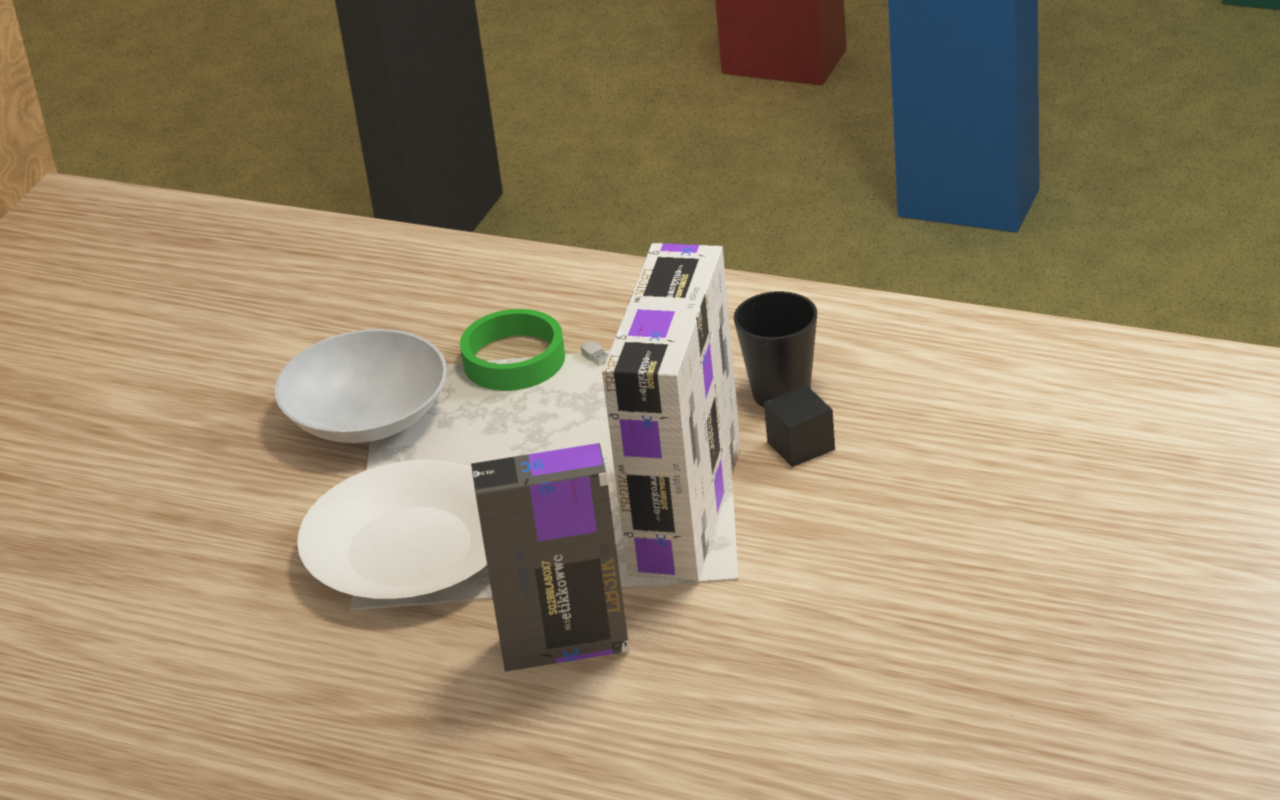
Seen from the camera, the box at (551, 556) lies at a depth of 2.01 metres.
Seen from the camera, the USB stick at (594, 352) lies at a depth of 2.38 metres.
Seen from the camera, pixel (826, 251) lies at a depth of 4.11 metres.
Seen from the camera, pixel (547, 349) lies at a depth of 2.36 metres.
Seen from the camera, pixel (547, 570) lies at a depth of 2.02 metres.
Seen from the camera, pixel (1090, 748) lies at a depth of 1.95 metres.
